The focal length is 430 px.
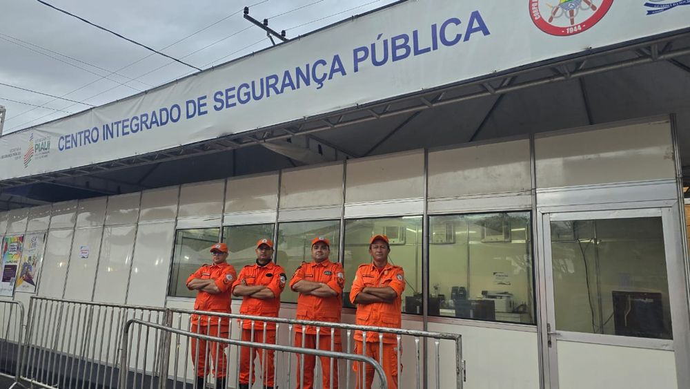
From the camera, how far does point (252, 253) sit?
6.09 metres

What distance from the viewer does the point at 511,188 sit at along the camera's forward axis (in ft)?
13.9

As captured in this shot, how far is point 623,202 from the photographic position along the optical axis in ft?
12.0

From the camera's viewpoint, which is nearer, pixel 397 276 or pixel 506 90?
pixel 506 90

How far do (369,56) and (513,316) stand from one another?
108 inches

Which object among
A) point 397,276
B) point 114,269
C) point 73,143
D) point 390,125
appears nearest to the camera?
point 397,276

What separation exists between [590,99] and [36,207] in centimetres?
1131

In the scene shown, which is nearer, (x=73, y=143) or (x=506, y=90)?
(x=506, y=90)

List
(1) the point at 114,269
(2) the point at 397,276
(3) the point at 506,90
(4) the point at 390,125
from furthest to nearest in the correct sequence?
1. (1) the point at 114,269
2. (4) the point at 390,125
3. (2) the point at 397,276
4. (3) the point at 506,90

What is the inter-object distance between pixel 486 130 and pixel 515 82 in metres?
1.91

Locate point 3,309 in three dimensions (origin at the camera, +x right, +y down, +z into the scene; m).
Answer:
(-7.93, 2.66, 9.93)

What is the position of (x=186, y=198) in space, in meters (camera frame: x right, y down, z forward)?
(-2.56, 0.07, 6.93)

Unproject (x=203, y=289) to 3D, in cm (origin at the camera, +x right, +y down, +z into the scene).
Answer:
(-175, 117, 529)

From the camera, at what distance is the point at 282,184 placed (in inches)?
233

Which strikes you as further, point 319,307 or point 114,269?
point 114,269

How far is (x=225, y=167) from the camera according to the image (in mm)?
7852

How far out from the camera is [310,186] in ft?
18.5

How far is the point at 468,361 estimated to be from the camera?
4105 mm

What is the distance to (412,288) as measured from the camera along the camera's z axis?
15.3ft

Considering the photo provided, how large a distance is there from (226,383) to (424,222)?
8.23 feet

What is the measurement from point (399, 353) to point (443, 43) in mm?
2386

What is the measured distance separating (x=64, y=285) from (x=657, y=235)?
978 cm

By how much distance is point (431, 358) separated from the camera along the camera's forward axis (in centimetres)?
434
